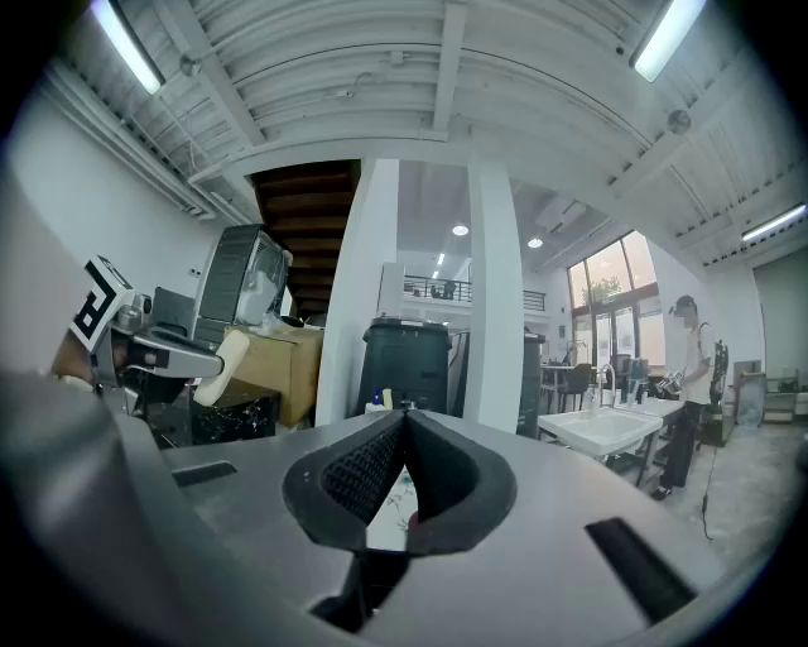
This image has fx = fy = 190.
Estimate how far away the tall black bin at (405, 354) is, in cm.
121.7
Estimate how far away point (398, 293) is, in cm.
237.9
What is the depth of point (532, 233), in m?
4.934
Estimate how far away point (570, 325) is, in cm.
514.3
